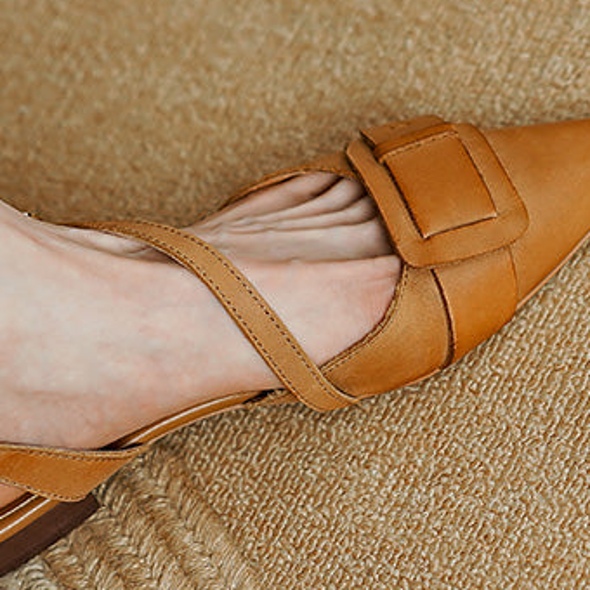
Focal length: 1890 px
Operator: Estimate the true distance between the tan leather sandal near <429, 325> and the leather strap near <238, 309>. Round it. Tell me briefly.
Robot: Estimated: 2 inches.
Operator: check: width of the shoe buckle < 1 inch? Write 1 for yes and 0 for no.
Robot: 0
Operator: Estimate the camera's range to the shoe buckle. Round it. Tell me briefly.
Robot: Close to 23 inches.
